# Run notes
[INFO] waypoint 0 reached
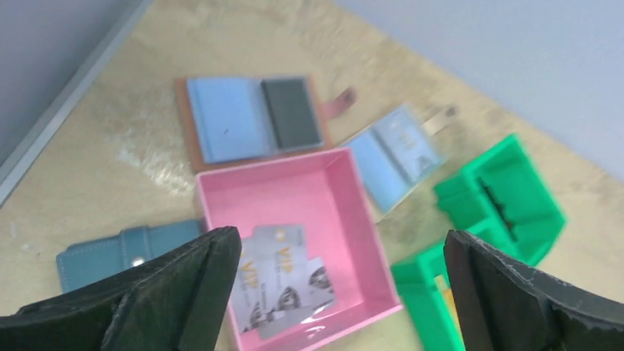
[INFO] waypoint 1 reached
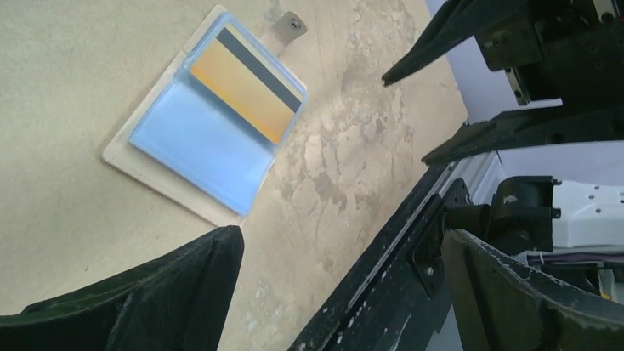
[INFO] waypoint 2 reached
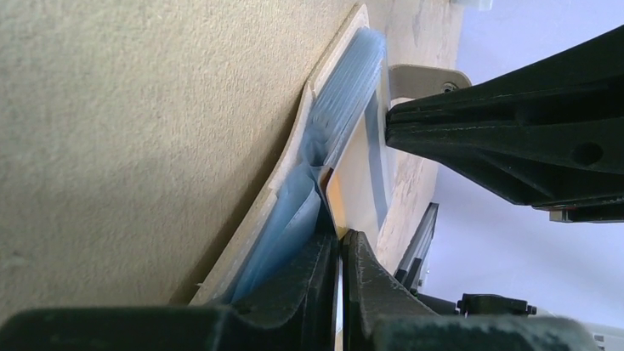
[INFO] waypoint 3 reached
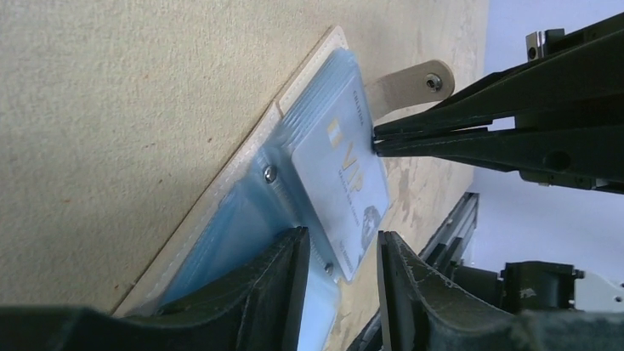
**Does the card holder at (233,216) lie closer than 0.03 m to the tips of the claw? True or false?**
false

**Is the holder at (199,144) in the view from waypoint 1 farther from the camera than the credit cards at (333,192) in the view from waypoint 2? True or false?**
true

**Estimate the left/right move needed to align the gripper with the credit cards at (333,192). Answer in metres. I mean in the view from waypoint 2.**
left by 0.002 m

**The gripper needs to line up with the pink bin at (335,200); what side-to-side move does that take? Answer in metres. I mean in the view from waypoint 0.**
left by 0.021 m

